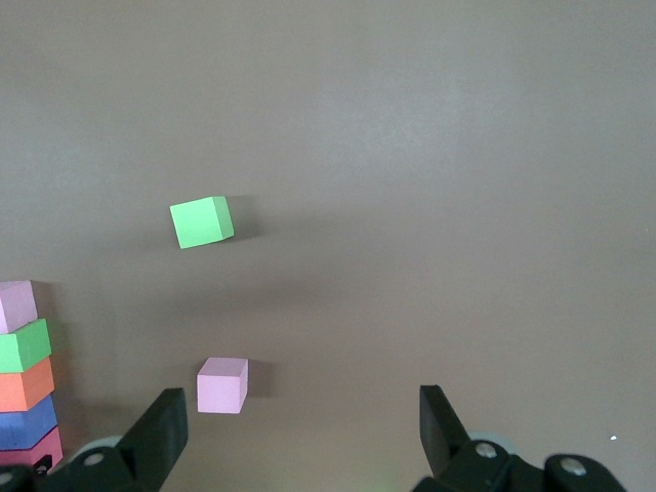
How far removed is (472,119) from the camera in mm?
553

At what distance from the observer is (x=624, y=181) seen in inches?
22.28

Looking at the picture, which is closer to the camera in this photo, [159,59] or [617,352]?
[159,59]

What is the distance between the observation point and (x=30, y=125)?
1.850 ft

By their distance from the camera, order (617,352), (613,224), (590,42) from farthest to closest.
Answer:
(617,352) → (613,224) → (590,42)

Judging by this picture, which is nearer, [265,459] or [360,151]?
[360,151]

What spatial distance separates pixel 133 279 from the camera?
0.606 m

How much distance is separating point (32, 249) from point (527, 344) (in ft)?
2.552

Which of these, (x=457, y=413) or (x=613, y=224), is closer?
(x=613, y=224)

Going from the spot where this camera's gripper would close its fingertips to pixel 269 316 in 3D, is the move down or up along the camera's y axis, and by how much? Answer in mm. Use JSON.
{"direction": "down", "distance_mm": 46}

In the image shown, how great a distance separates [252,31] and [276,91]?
8.4 cm

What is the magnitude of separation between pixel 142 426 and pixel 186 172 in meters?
0.509

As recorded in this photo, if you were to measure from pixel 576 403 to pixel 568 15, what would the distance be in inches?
22.76

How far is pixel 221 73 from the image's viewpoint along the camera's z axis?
0.548m

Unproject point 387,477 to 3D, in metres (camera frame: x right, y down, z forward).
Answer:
(0.097, 0.389, 0.667)

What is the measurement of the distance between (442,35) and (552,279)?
0.388 metres

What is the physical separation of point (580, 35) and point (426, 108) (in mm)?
223

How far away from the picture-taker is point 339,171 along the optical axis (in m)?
0.571

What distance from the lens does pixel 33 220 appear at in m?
0.591

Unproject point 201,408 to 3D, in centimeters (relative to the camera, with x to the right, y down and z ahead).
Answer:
(-18.9, 23.6, 57.8)

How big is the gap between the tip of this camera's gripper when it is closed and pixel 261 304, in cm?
45.8

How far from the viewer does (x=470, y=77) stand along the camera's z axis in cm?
54.3

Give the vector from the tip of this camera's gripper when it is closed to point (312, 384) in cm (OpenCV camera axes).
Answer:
(-1.9, 16.0, 47.2)

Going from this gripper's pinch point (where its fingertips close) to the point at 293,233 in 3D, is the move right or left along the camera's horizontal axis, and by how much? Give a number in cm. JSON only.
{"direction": "left", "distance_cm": 4.4}

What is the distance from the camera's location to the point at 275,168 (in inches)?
22.51

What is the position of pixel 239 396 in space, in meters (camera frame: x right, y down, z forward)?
(-0.134, 0.218, 0.579)

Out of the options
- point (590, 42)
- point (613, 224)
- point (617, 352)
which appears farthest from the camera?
point (617, 352)
